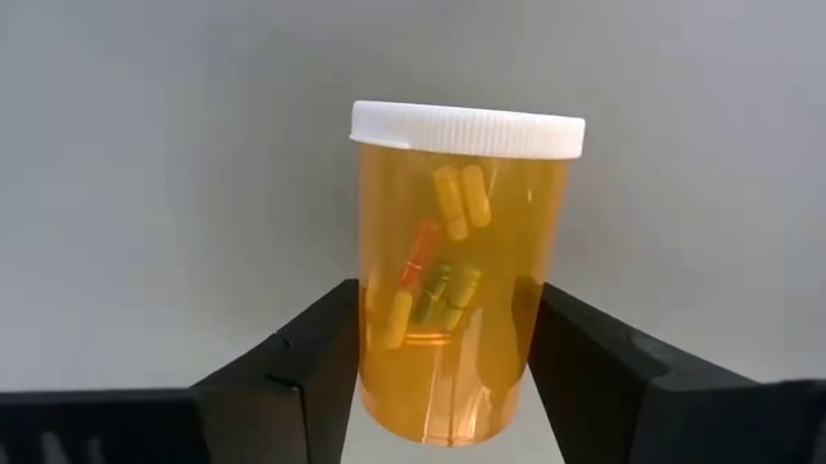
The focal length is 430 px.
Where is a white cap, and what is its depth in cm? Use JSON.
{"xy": [443, 129], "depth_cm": 7.1}
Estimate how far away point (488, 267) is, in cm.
7.8
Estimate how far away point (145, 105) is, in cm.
12.9
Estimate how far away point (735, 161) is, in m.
0.117
